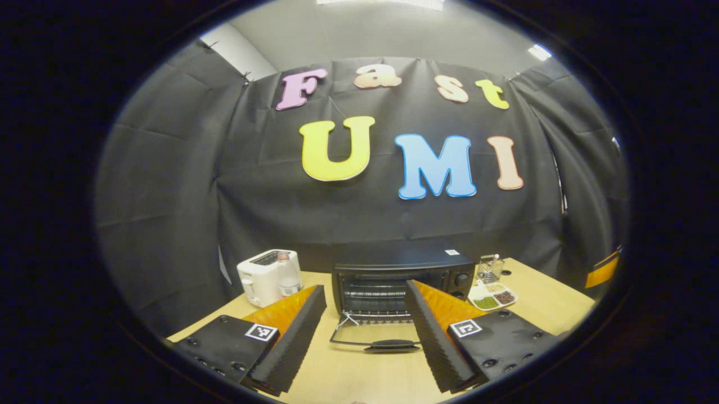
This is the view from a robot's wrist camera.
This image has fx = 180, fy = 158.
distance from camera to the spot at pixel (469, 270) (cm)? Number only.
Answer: 34.4
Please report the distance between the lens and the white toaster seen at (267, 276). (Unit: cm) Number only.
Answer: 43.8
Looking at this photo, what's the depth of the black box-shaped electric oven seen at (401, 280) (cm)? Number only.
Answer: 52.3
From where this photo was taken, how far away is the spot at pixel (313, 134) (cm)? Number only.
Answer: 77.0
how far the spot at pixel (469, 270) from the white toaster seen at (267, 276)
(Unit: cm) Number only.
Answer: 54.5
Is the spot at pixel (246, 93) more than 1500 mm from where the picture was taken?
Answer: No.
